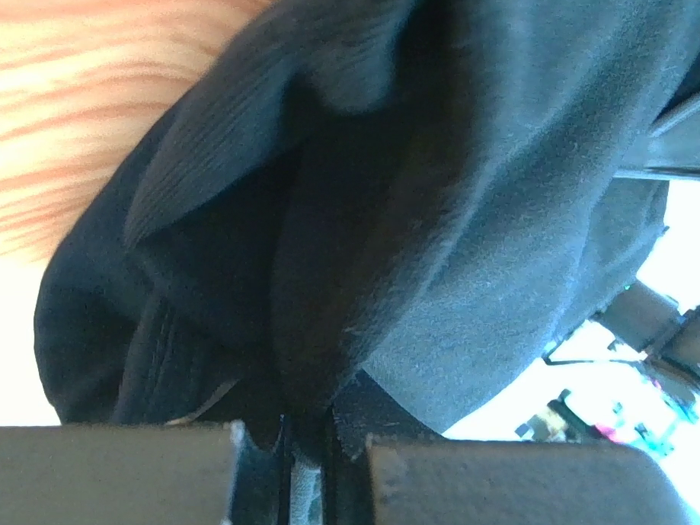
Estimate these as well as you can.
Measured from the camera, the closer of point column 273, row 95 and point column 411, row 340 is point column 273, row 95.
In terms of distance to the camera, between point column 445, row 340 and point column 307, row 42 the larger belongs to point column 445, row 340.
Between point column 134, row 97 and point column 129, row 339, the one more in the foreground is point column 134, row 97.
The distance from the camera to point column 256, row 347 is 10.7 cm.
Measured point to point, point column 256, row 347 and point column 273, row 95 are 5.2 cm apart.
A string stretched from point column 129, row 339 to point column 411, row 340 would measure 7.4 cm.
